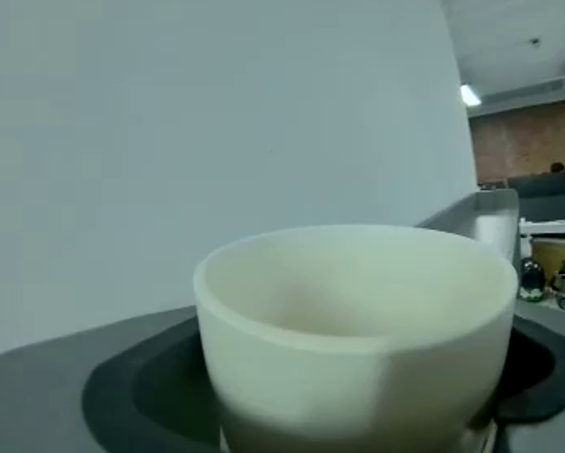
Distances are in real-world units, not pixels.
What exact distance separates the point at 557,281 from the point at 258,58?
285.7 centimetres

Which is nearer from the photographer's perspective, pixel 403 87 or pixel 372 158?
pixel 372 158

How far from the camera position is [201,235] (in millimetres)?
181

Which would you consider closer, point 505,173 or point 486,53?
point 486,53

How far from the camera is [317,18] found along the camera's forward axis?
227 mm

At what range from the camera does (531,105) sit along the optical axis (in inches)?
110.92

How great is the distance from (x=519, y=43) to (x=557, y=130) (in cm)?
249.4

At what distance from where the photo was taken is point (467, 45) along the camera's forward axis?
6.138 feet

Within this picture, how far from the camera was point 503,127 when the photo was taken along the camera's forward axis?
3.369 metres

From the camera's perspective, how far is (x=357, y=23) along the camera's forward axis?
0.271 metres

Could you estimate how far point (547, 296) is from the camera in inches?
60.10

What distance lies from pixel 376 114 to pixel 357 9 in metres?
0.171

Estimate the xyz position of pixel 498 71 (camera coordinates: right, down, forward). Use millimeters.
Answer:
(3239, -2325, 2386)

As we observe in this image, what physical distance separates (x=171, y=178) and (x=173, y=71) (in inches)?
2.99

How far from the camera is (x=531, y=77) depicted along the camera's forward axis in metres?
2.343

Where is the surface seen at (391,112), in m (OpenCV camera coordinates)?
(0.163, -0.174, 0.327)

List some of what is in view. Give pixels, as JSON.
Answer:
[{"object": "cup", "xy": [355, 366]}]

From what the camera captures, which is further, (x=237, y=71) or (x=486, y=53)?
(x=486, y=53)
